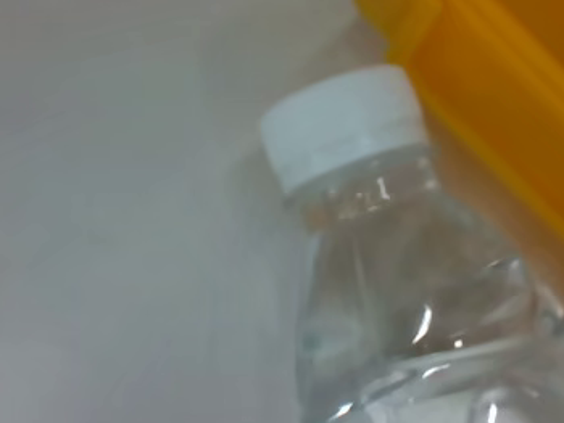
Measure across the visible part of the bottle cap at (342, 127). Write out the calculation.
Real size ≈ 1.8 cm
Edges: (325, 81), (355, 161)
Apparent size = sqrt((355 - 325)^2 + (161 - 81)^2) = 85 px
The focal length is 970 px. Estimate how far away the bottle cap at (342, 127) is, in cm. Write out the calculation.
Depth = focal length * real size / apparent size = 970 * 1.8 / 85 = 20.5 cm
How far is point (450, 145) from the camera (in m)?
0.234
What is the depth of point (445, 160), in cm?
23.3
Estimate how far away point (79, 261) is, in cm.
20.9
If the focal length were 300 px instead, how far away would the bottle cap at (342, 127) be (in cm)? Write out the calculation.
Depth = focal length * real size / apparent size = 300 * 1.8 / 85 = 6.4 cm
